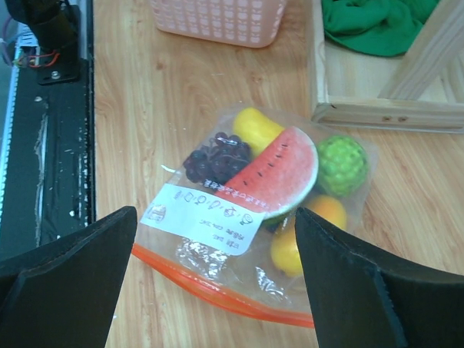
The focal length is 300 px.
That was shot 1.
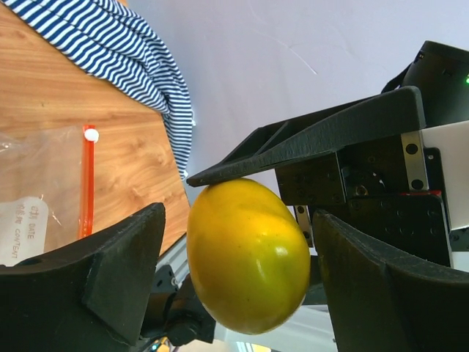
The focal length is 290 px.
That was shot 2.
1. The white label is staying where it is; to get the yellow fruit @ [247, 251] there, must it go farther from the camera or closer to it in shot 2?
farther
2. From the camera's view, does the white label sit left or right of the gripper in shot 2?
left
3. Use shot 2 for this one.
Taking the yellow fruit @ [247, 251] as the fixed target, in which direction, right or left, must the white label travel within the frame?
right
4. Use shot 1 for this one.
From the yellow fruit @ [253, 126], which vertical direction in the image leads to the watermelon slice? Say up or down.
down
